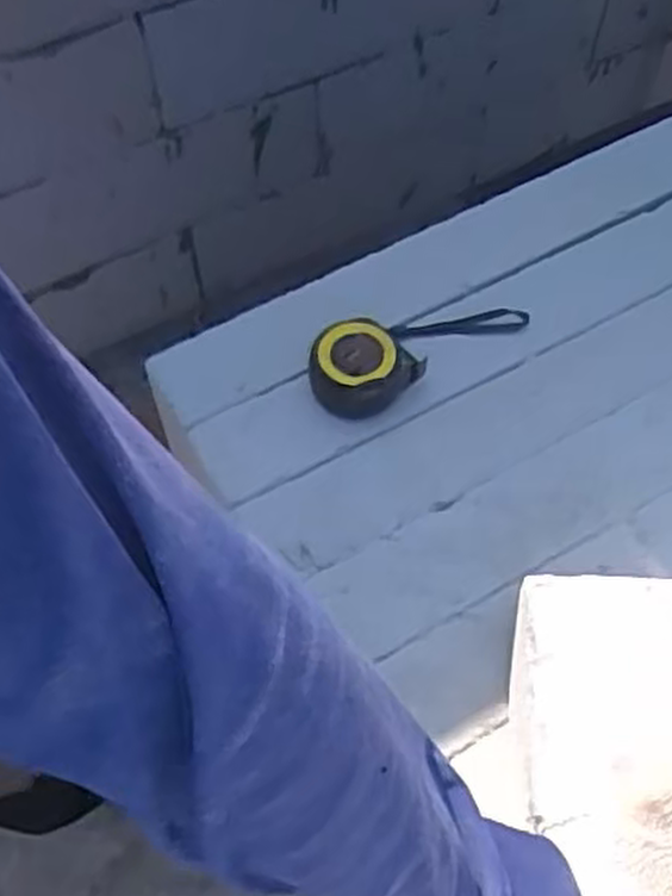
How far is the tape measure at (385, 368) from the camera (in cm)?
72.4
